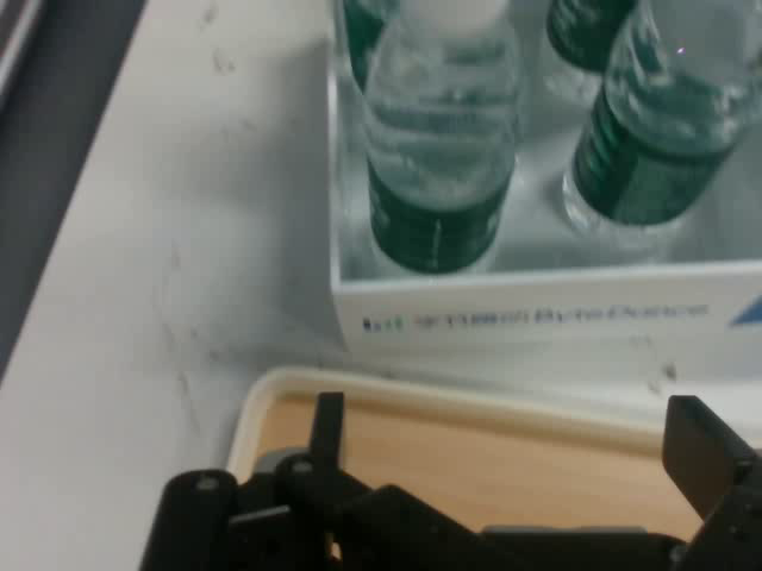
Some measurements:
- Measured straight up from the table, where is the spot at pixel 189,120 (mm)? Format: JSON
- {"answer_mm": 0}
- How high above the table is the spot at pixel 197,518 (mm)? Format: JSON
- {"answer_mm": 229}
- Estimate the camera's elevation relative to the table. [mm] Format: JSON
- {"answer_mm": 342}
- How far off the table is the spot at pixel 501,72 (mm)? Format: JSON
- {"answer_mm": 156}
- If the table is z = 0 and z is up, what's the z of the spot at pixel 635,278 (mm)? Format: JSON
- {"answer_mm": 72}
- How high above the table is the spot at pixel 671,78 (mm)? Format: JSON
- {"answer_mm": 124}
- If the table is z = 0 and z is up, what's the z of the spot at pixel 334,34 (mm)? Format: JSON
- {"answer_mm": 78}
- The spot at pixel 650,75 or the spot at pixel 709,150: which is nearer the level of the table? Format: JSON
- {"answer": "spot at pixel 709,150"}
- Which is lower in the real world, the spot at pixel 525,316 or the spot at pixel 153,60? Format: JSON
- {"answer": "spot at pixel 153,60"}
